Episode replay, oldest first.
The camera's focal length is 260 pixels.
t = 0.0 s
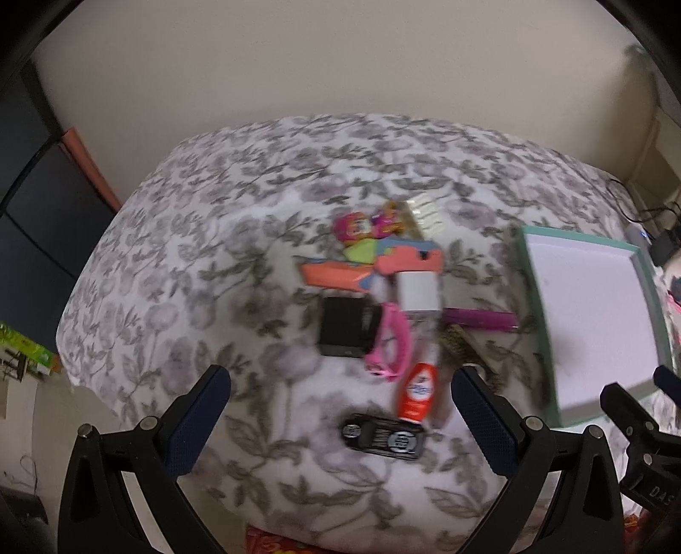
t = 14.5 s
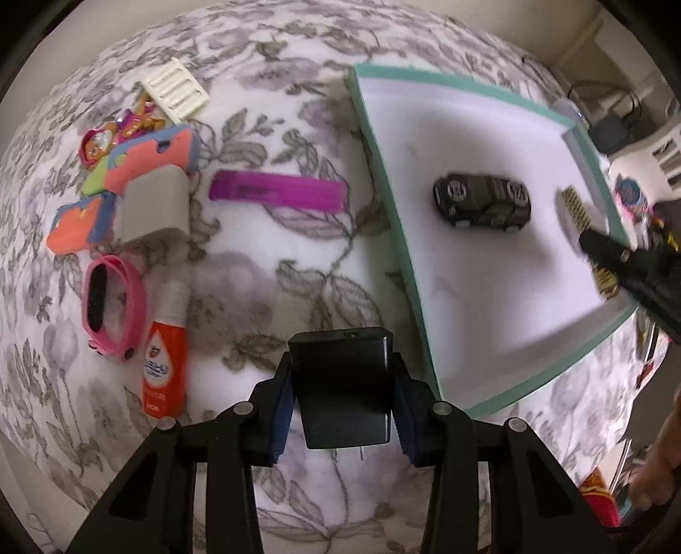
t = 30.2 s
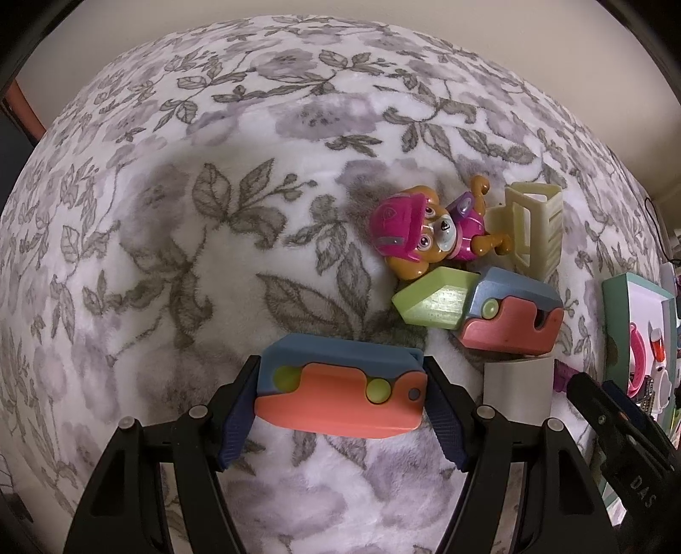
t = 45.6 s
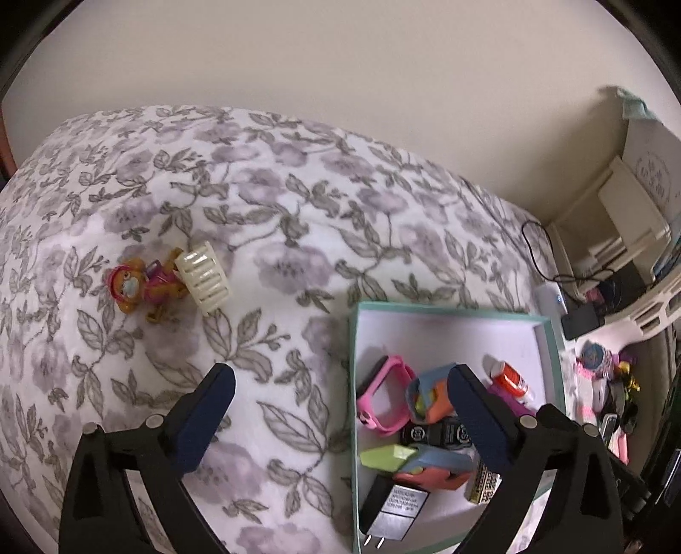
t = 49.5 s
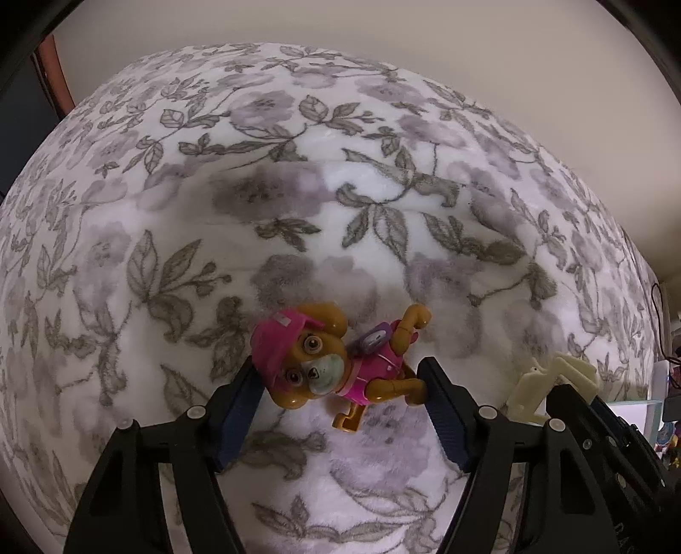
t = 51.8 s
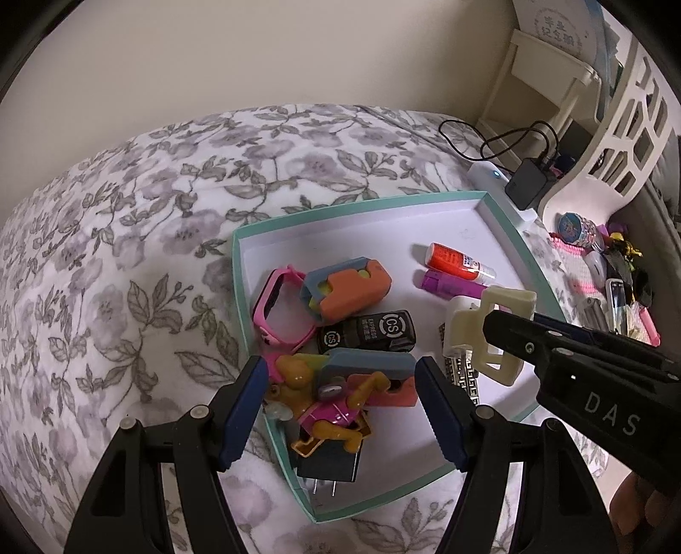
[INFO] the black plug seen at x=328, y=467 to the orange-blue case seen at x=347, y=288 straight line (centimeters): 12
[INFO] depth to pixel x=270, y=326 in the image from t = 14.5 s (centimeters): 13
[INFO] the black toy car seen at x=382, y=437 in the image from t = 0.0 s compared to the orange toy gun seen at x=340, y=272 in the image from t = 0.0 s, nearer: black toy car
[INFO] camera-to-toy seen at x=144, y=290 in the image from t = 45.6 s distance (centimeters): 18
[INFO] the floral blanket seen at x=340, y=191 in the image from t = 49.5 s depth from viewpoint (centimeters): 16
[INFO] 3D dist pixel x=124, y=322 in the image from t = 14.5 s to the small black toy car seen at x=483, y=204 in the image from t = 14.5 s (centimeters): 23
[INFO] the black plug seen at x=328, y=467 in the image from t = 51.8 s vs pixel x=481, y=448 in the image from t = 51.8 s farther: black plug seen at x=328, y=467 in the image from t = 51.8 s
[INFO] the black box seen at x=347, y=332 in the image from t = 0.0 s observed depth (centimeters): 24
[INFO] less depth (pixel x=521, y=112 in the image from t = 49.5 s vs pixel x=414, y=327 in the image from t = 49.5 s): pixel x=414, y=327 in the image from t = 49.5 s
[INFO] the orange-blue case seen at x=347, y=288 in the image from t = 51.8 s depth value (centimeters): 19
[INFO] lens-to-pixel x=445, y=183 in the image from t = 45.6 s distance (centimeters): 39
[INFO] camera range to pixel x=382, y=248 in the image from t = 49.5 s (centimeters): 15
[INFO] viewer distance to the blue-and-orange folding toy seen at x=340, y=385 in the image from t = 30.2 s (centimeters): 10
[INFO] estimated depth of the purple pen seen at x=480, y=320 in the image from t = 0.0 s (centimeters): 24
